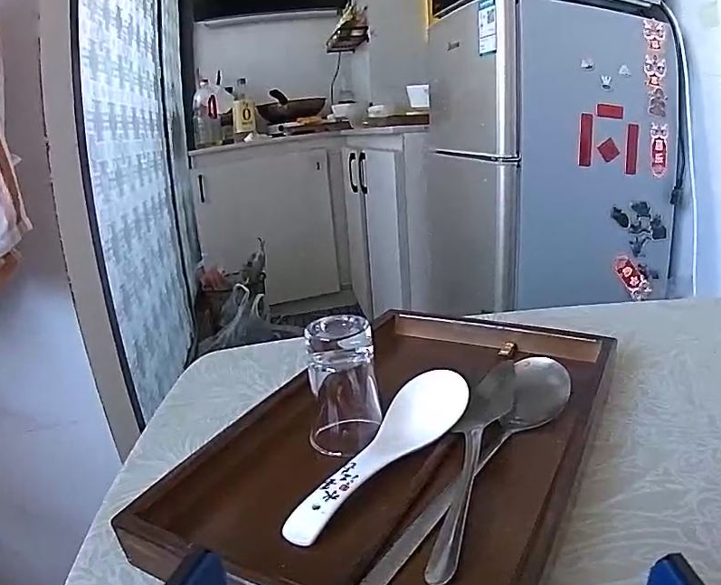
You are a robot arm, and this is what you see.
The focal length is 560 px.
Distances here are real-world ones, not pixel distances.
> Kindly provide the distance between the spot at pixel (308, 202) and the spot at pixel (138, 275).
around 1.11 metres
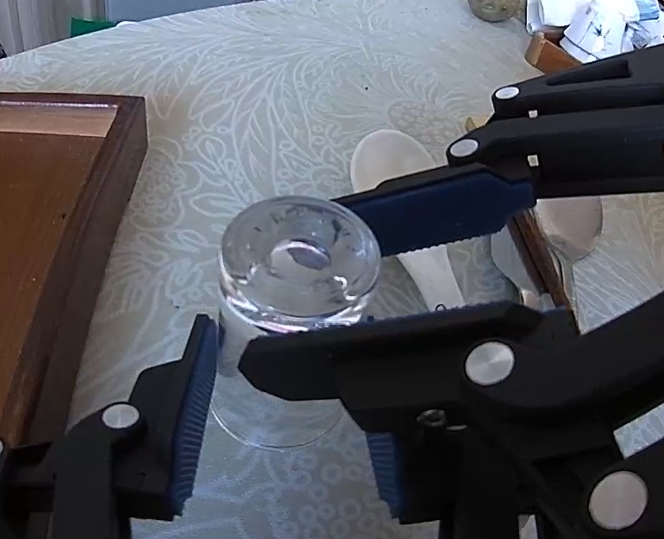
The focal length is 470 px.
> Kindly provide the distance between the spot at pixel (404, 285) and the spot at pixel (87, 80).
around 0.21 metres
